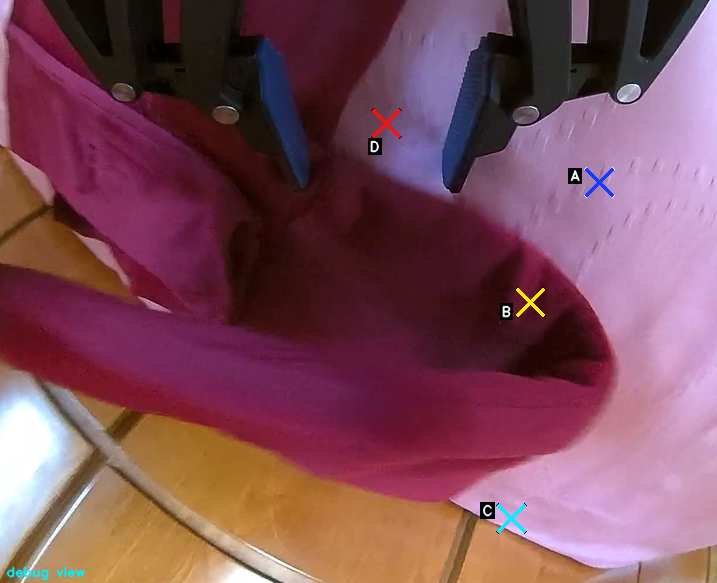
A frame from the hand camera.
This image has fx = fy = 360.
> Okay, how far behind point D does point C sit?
around 171 mm
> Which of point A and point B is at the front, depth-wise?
point A
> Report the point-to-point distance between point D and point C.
around 367 mm
